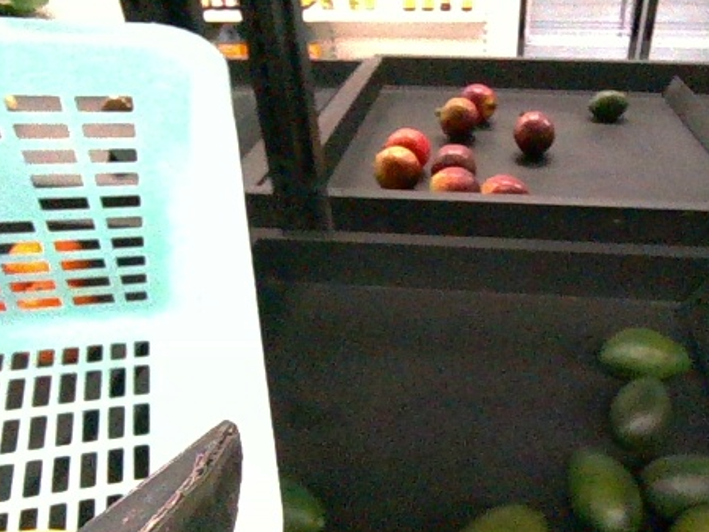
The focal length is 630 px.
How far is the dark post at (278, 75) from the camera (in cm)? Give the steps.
Actual size ≈ 7.1 cm
Edge pixels: (251, 80), (308, 70)
Size in the image = sqrt((308 - 251)^2 + (80 - 70)^2) = 58 px
Distance = focal length * actual size / size in the image = 630 * 7.1 / 58 = 77.1 cm
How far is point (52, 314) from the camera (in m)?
0.387
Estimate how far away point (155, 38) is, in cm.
29.9
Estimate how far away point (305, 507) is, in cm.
51.5
